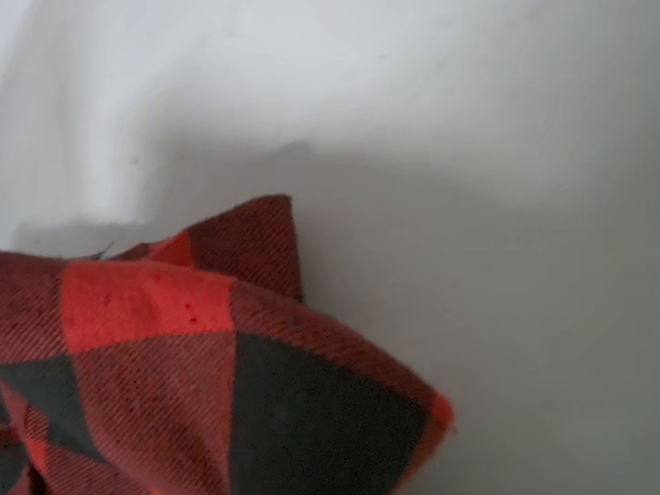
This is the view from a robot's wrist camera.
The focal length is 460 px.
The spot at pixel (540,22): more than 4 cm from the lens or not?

Yep

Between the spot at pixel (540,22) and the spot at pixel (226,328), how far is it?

It's about 7.3 cm.

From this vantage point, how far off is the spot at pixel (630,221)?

I'd estimate 7.9 cm.

